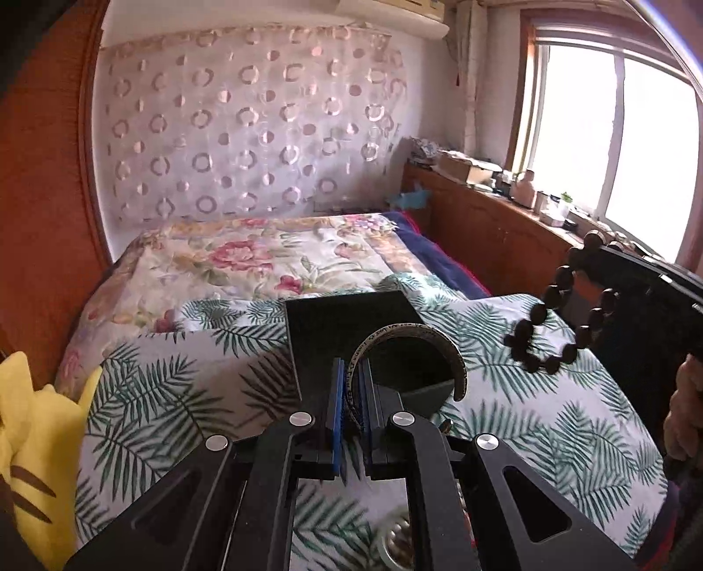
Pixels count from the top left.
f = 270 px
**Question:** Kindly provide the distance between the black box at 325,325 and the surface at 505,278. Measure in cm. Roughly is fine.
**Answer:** 143 cm

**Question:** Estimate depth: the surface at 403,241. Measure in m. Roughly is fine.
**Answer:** 1.24 m

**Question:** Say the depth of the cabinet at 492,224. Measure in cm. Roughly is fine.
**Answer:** 139 cm

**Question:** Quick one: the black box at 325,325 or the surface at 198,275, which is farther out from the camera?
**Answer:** the surface at 198,275

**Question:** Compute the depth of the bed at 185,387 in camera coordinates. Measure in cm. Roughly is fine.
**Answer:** 22 cm

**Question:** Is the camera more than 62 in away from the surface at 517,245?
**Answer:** nope

